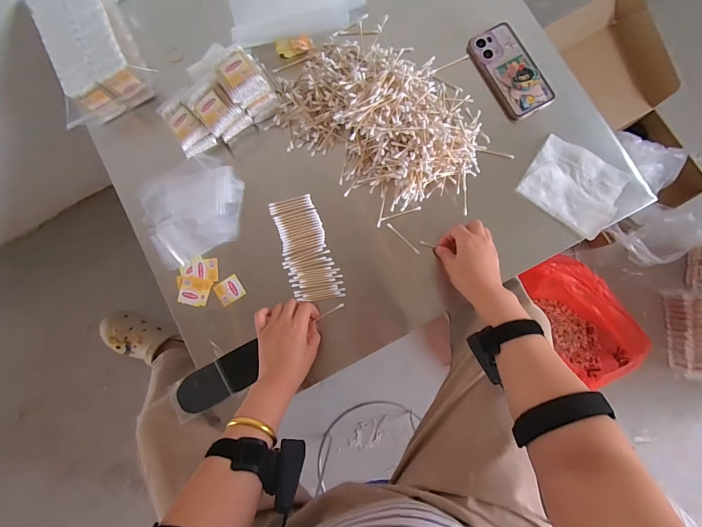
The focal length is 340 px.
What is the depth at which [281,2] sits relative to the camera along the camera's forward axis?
0.60 metres

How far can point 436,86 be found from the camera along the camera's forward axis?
56.9cm

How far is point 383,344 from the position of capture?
3.124 ft

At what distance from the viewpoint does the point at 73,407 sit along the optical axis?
3.487 ft

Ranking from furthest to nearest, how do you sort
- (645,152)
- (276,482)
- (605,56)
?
(605,56) > (645,152) > (276,482)

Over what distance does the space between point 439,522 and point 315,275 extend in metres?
0.36

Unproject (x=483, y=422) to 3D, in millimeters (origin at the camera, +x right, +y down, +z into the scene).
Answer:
(176, 210, 441)

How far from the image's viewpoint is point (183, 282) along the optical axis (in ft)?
1.85

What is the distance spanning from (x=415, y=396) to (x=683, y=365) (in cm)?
67.4

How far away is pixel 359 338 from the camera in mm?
950

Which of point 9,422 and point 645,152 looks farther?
point 9,422

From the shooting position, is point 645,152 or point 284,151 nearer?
point 284,151

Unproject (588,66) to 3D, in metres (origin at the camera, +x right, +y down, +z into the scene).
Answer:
(0.684, -0.567, 0.974)

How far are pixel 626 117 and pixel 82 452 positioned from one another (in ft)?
6.24

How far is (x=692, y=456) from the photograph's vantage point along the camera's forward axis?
2.842 feet

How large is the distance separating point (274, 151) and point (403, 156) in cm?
22.3

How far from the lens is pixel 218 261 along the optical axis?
1.863ft

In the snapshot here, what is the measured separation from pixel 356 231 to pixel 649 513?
73.8 centimetres

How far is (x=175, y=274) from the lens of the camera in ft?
1.86

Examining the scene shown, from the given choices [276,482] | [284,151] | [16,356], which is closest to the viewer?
[276,482]

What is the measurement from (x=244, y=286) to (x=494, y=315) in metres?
0.39

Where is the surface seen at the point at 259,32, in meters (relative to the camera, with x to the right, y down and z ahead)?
(-0.161, -0.409, 0.609)
